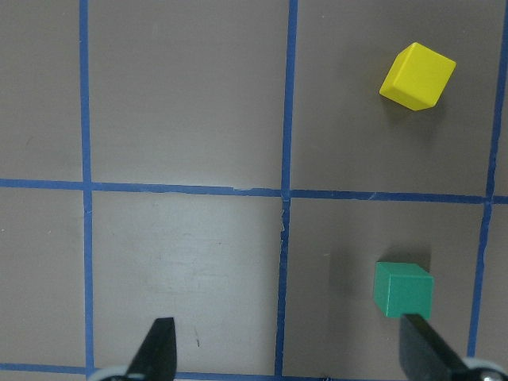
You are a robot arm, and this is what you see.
Turn the image upside down: which of the green block at (402, 285) or the yellow block at (421, 71) would now appear lower? Answer: the yellow block
If the photo is trimmed a little at a time from the bottom, which of the green block at (402, 285) or the yellow block at (421, 71) gets cut off first? Answer: the green block
Would the test x < width / 2 evaluate to true for the green block at (402, 285)? Answer: no
Viewed in portrait after a clockwise quarter-turn, does the green block at (402, 285) lie toward the bottom or top? Answer: bottom
